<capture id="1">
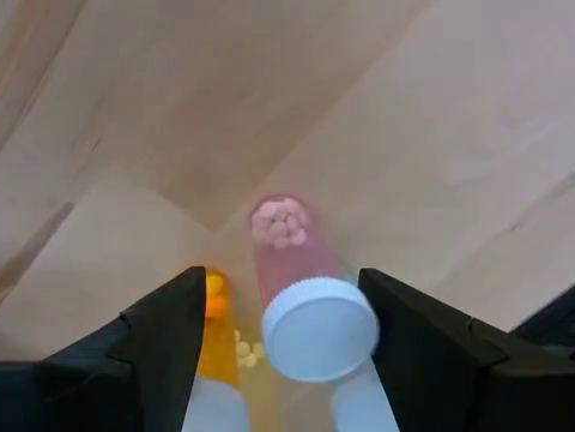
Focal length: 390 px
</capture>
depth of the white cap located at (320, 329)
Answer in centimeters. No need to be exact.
9
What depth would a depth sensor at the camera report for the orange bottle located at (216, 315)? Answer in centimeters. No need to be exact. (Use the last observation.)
15
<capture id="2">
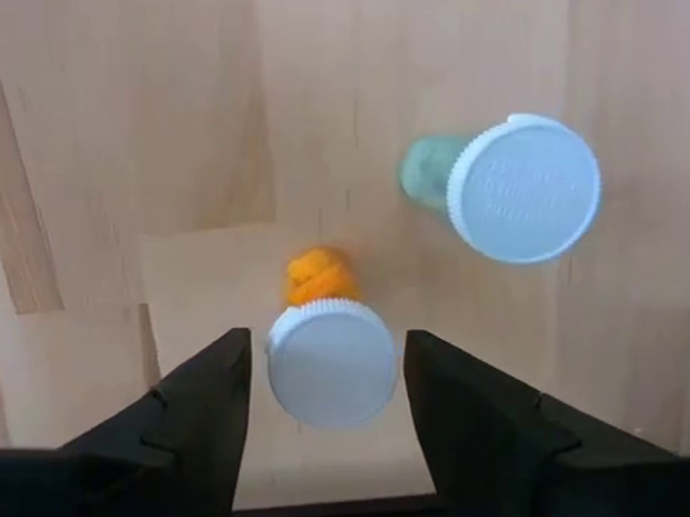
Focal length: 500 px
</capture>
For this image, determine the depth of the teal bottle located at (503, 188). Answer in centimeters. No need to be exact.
10
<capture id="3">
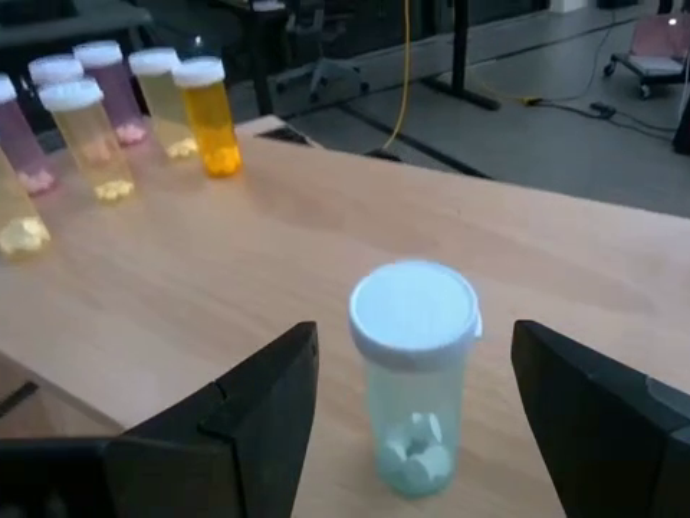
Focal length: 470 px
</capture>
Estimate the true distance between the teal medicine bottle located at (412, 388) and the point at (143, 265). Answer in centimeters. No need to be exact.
16
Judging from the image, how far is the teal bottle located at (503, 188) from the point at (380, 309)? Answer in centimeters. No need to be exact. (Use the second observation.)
9
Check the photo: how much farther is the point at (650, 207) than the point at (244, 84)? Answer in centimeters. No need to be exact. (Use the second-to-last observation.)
3
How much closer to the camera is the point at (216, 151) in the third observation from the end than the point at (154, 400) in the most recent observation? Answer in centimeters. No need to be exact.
2
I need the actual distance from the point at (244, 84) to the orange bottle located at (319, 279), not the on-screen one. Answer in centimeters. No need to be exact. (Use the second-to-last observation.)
6
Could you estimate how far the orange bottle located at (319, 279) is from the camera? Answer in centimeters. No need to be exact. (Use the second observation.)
15
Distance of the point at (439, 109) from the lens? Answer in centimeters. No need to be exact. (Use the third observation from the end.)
14
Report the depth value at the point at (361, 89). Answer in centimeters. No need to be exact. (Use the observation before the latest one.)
15
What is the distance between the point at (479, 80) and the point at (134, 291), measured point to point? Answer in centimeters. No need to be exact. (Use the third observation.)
346
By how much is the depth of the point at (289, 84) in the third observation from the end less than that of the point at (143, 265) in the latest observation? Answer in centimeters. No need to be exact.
9
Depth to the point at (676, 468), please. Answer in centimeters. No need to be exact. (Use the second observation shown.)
4
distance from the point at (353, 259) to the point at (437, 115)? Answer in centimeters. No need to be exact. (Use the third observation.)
284
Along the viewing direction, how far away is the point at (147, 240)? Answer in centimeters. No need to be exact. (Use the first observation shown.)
15
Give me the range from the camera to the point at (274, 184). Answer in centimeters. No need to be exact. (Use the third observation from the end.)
15
